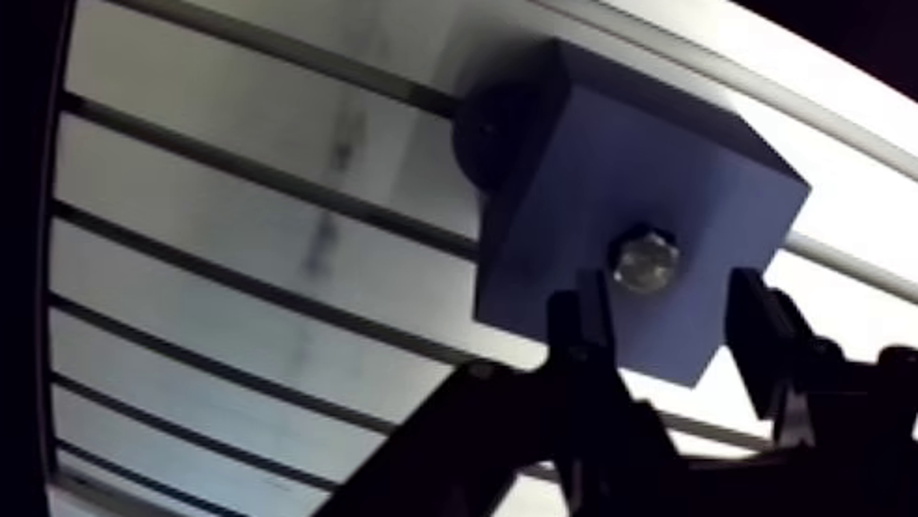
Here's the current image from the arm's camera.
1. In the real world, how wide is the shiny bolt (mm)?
19 millimetres
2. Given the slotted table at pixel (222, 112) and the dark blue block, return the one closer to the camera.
The dark blue block
